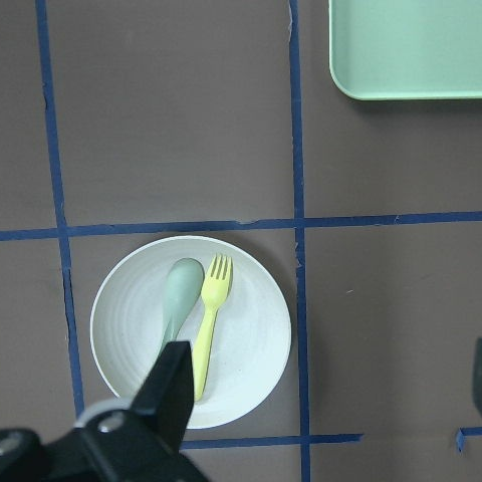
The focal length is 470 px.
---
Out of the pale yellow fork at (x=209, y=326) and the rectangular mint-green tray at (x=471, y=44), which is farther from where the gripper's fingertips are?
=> The rectangular mint-green tray
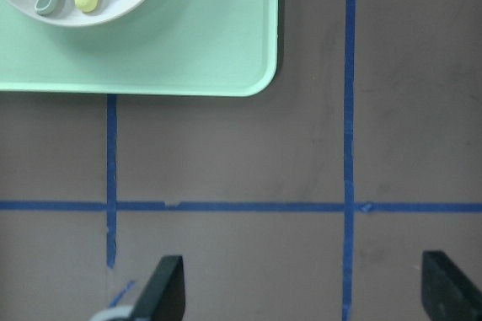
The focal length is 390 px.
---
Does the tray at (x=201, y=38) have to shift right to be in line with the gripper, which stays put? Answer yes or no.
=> Yes
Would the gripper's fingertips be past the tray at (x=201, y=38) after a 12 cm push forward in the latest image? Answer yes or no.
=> No
